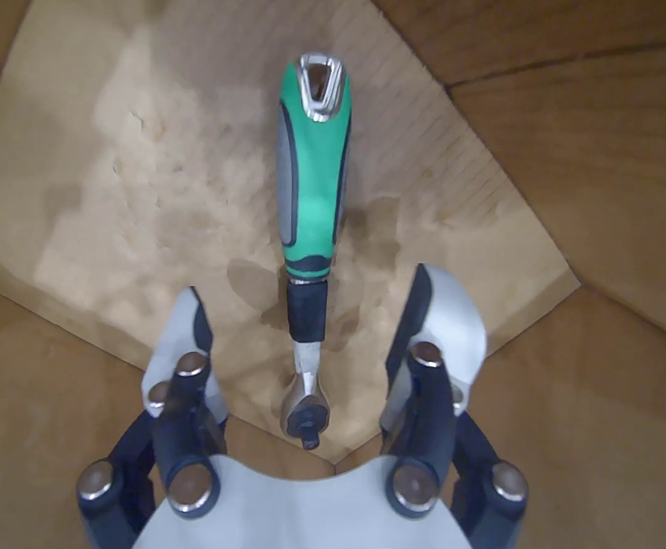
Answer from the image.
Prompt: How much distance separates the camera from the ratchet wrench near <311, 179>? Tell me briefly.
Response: Maybe 10.7 cm.

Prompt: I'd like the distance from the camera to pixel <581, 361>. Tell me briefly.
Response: Close to 15.9 cm.

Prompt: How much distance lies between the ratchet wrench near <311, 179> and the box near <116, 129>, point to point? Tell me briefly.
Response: Looks like 8.5 cm.

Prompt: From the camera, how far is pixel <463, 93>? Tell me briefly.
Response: Estimated at 11.4 cm.

